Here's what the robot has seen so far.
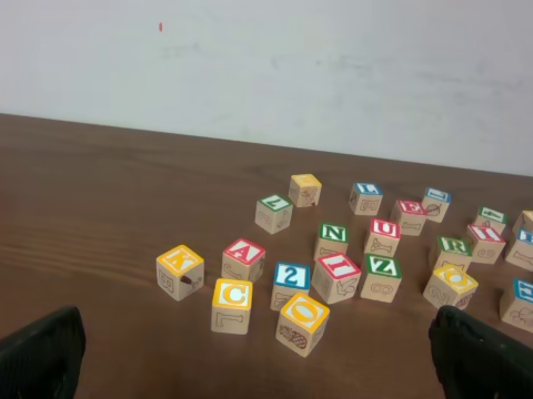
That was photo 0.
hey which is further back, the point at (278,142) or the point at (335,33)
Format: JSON {"value": "point at (278,142)"}
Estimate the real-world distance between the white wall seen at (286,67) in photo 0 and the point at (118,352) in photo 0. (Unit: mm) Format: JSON {"value_mm": 456}
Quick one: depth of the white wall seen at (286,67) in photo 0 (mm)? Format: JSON {"value_mm": 556}
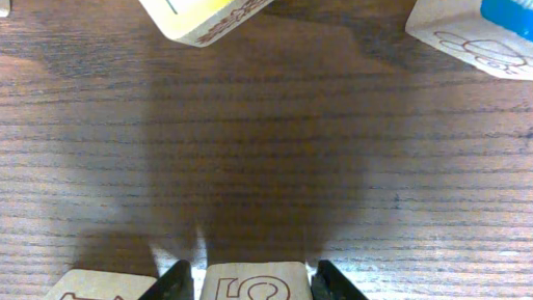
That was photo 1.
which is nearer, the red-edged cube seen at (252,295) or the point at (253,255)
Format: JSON {"value": "red-edged cube seen at (252,295)"}
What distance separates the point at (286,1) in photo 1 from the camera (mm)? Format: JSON {"value_mm": 84}
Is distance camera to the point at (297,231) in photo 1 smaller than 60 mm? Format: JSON {"value": false}
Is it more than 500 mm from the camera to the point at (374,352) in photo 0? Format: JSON {"value": false}
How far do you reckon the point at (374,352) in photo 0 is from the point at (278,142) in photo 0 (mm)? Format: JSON {"value_mm": 405}
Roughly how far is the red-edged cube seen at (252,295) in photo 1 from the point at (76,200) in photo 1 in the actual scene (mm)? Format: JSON {"value_mm": 58}
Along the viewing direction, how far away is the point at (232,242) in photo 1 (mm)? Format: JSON {"value_mm": 99}
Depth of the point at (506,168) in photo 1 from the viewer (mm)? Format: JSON {"value_mm": 95}
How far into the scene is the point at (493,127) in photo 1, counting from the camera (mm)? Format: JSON {"value_mm": 93}
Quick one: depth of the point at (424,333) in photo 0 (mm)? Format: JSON {"value_mm": 308}
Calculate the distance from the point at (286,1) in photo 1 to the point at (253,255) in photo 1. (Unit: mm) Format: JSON {"value_mm": 70}
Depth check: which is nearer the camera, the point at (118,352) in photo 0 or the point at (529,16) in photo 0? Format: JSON {"value": "point at (118,352) in photo 0"}
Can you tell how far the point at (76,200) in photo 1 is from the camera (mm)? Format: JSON {"value_mm": 95}
